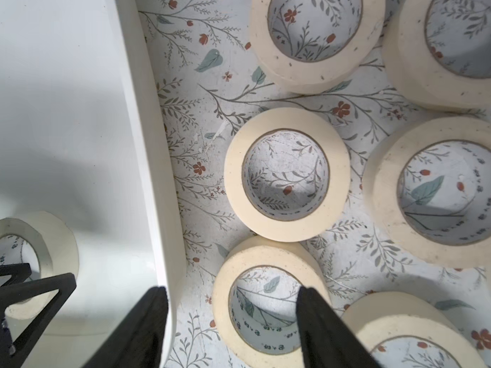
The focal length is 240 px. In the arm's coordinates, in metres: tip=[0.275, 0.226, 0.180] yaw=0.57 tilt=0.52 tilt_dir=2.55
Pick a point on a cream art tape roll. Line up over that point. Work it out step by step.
Cream art tape roll: at (452, 189)
Going straight down, the gripper lands at: (268, 223)
Error right in the image ≈ 0.169 m
Error up in the image ≈ 0.032 m
Image right, in the arm's axes = (cos(yaw), sin(yaw)) = (cos(0.57), sin(0.57)) = (0.842, 0.540)
Image up, in the arm's axes = (-sin(yaw), cos(yaw)) = (-0.540, 0.842)
Move = error right * image right + error up * image up = 0.169 * (0.842, 0.540) + 0.032 * (-0.540, 0.842) = (0.125, 0.118) m
Goal = tip + move = (0.275, 0.226) + (0.125, 0.118) = (0.400, 0.344) m
Distance to move = sqrt(0.125^2 + 0.118^2) = 0.172 m
Lined up to begin with (within 0.02 m)? 0.172 >= 0.02, so no
